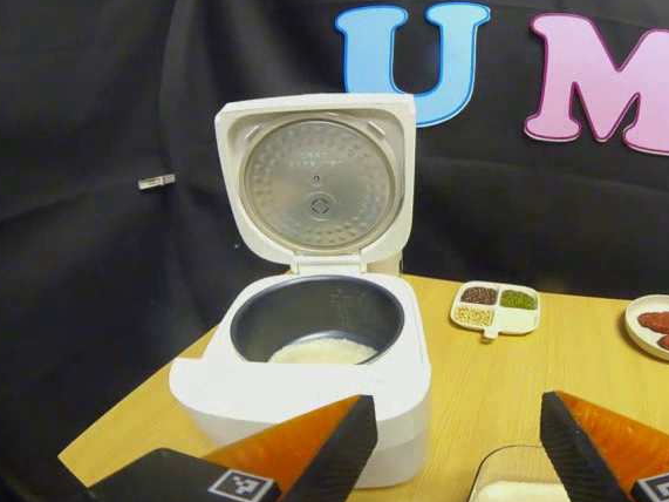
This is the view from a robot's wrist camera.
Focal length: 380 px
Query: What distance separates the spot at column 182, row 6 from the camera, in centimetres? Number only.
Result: 76.7
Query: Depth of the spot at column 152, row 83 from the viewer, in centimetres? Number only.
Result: 82.6
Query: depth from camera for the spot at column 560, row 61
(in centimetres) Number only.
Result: 54.1
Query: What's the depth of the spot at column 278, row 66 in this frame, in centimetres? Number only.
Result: 80.3
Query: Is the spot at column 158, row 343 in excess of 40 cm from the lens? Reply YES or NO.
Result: YES
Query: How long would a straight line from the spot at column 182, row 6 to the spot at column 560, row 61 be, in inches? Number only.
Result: 38.6
